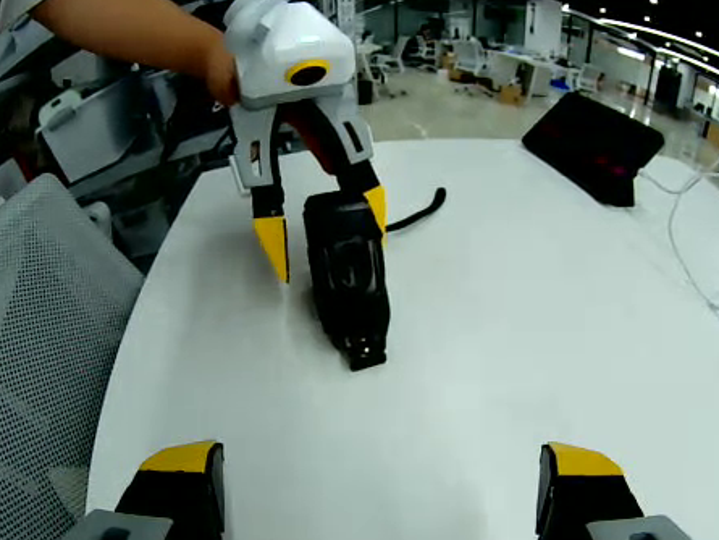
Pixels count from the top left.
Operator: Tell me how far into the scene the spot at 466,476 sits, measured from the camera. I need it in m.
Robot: 0.155m
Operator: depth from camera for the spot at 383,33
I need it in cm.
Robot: 452.4cm
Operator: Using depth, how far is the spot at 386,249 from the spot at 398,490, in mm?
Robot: 208mm
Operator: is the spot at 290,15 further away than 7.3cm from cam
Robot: yep
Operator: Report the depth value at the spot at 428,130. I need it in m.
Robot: 2.628m
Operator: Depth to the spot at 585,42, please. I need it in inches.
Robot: 140.2in
